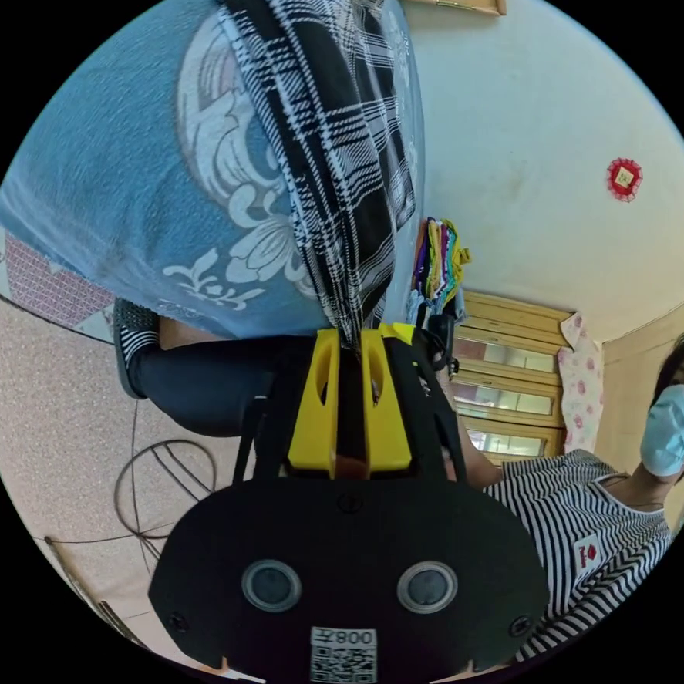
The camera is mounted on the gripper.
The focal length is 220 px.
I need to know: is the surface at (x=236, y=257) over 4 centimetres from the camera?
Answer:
Yes.
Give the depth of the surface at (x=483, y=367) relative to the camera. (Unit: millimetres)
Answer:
1582
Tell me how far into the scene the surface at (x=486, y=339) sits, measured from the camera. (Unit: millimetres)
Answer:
1618
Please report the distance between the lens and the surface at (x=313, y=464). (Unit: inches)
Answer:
2.5
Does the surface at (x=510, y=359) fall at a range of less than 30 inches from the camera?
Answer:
No.
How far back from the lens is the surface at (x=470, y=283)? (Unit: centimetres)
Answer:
163.5
